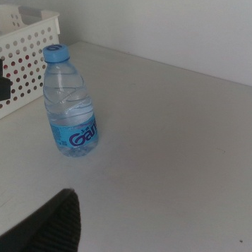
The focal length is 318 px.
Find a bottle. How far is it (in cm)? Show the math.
Location: (69, 104)
Opposite edges: (55, 45), (80, 155)
Span in the image = sqrt((80 - 55)**2 + (155 - 45)**2) = 113 px
True span ~ 16.5 cm
Distance from the camera = focal length * true span / span in the image = 318 * 16.5 / 113 = 46.4 cm
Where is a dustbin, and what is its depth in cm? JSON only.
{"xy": [6, 47], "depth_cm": 53.3}
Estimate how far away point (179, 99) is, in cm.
62.1
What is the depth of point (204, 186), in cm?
42.2
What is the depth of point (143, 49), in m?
0.756
